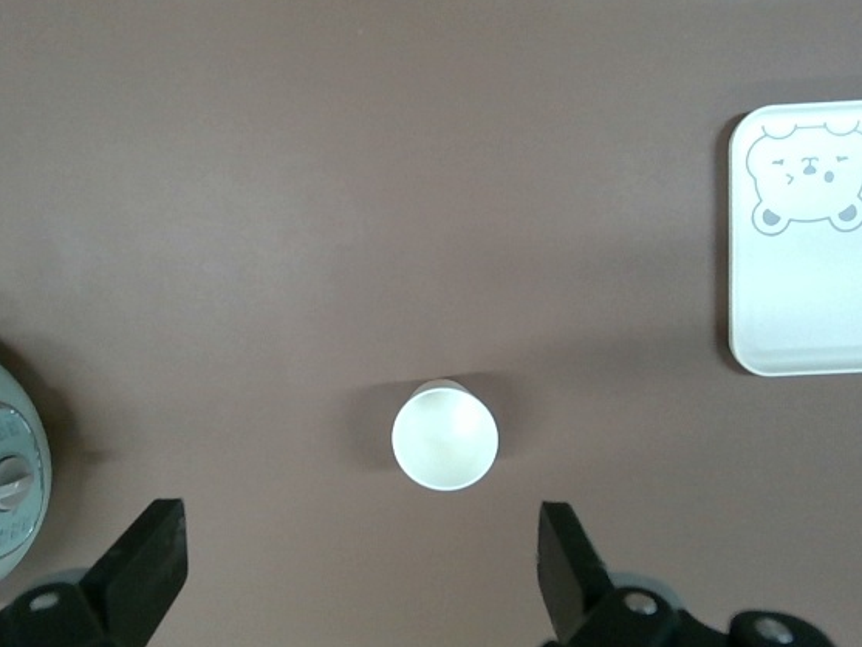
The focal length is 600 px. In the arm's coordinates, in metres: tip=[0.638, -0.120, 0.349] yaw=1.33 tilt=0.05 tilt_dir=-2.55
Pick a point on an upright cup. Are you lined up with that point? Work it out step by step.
Upright cup: at (444, 437)
Where the gripper would land: (403, 356)
Error right in the picture ~ 0.032 m
Error up in the picture ~ -0.052 m
Picture right, in the arm's axes = (cos(yaw), sin(yaw)) = (cos(1.33), sin(1.33)) = (0.238, 0.971)
Picture up, in the arm's axes = (-sin(yaw), cos(yaw)) = (-0.971, 0.238)
Move = error right * picture right + error up * picture up = 0.032 * (0.238, 0.971) + (-0.052) * (-0.971, 0.238) = (0.058, 0.019) m
New position = tip + move = (0.638, -0.120) + (0.058, 0.019) = (0.696, -0.101) m
Length of the move = sqrt(0.058**2 + 0.019**2) = 0.061 m
Lined up (within 0.02 m)? 0.061 >= 0.02, so no
